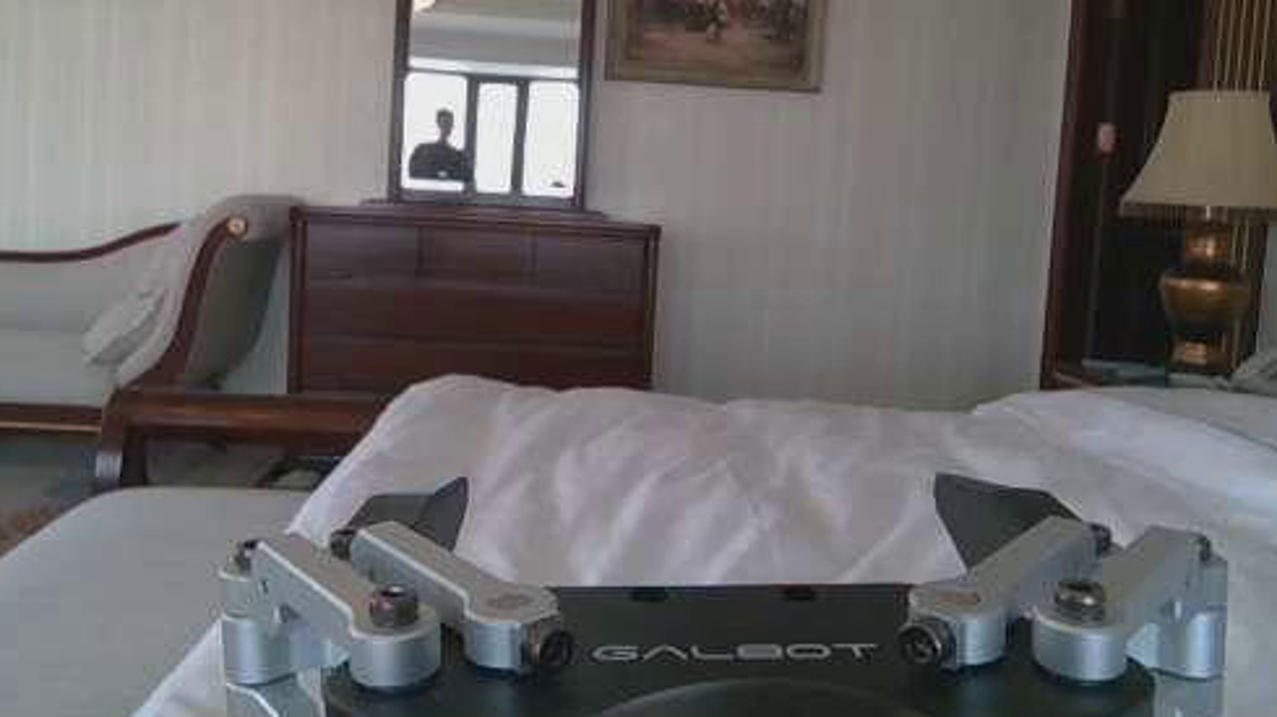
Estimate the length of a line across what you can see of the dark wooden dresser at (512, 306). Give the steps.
Real size ~ 113.4 cm
Edges: (292, 297), (651, 312)
Size in pixels = sqrt((651 - 292)**2 + (312 - 297)**2) = 359 px
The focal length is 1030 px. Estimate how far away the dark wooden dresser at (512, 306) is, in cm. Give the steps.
Depth = focal length * real size / size in pixels = 1030 * 113.4 / 359 = 325.4 cm
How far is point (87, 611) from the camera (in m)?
1.192
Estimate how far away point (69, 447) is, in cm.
341.8
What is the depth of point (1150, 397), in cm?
173.4
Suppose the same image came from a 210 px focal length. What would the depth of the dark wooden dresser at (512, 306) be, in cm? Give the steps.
Depth = focal length * real size / size in pixels = 210 * 113.4 / 359 = 66.3 cm
